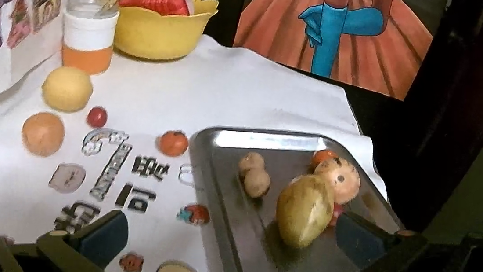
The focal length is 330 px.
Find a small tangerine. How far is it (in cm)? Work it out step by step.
Location: (173, 143)
Edges: (156, 144), (188, 144)
Size in pixels = 188 - 156 = 32 px
True size ≈ 3.6 cm
Distance = focal length × true size / size in pixels = 330 × 3.6 / 32 = 37.1 cm
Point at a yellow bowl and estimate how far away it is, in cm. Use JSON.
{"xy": [163, 33], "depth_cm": 49.0}
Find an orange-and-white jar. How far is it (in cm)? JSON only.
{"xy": [88, 41], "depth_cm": 41.8}
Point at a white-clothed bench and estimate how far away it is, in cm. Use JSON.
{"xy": [238, 93], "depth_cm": 52.1}
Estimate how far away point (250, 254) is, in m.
0.268
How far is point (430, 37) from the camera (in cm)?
86.2
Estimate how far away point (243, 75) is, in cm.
58.9
